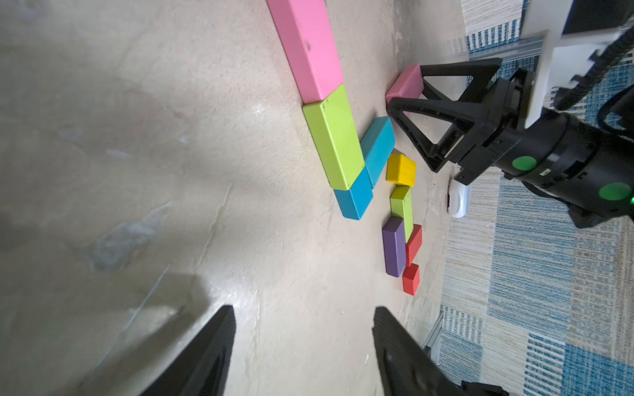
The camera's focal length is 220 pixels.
In the left-right direction, how far is the purple block near x=395, y=226 from the fingers? Reply in plain English.
Answer: The side-to-side move that centers the gripper on the purple block near x=395, y=226 is 96mm right.
In the left-right direction, how far is the teal block near x=377, y=142 from the fingers? Reply in plain English.
Answer: The side-to-side move that centers the gripper on the teal block near x=377, y=142 is 57mm right.
In the left-right direction, how far is the pink rectangular block near x=300, y=17 from the fingers? Reply in plain English.
Answer: The side-to-side move that centers the gripper on the pink rectangular block near x=300, y=17 is 3mm left.
In the left-right direction, how far is the lime green block near x=329, y=114 from the fingers? Reply in plain English.
Answer: The side-to-side move that centers the gripper on the lime green block near x=329, y=114 is 12mm right.
In the left-right direction, how far is the red block near x=410, y=274 from the fingers? Reply in plain English.
Answer: The side-to-side move that centers the gripper on the red block near x=410, y=274 is 145mm right.
Work out how far the teal block near x=377, y=142 is from the camera's viewpoint. Reply in plain English.
Answer: Judging by eye, the teal block near x=377, y=142 is 178mm from the camera.
Question for the scene: gripper goes 320mm ahead in its facing direction — is the red block near x=410, y=274 still beyond it?
Answer: No
